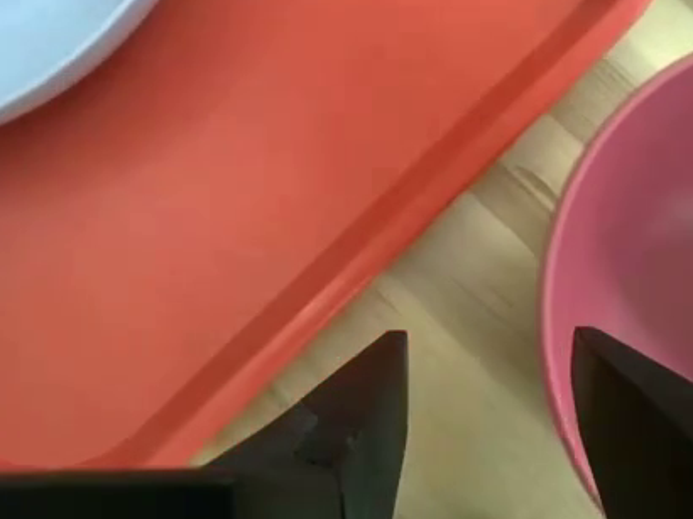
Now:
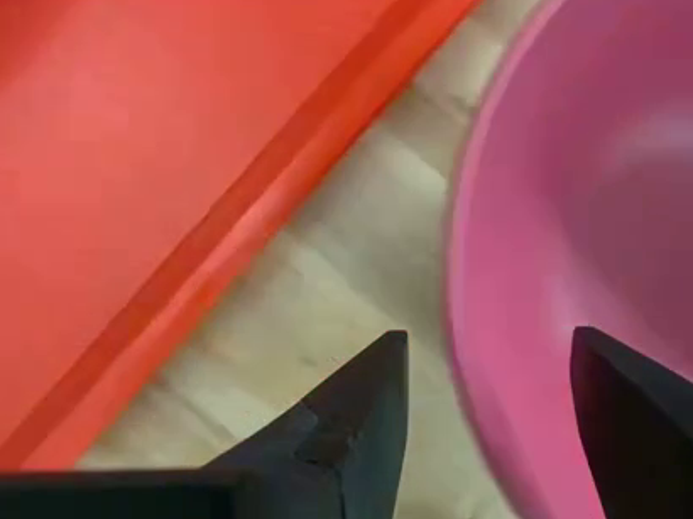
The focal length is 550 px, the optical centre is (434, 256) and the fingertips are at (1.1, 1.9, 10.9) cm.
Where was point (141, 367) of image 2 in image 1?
[256, 380]
